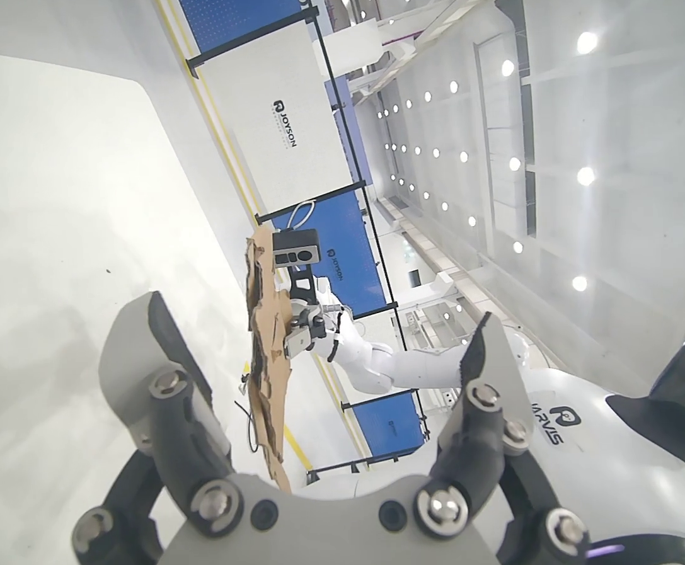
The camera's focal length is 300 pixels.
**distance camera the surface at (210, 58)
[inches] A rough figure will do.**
Around 100 in.

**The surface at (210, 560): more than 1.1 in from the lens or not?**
yes

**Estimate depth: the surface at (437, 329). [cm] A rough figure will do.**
Around 668 cm.

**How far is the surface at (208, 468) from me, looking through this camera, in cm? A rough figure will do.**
It's roughly 6 cm from the lens.

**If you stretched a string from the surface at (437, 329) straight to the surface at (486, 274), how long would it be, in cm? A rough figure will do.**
Somewhere around 157 cm.

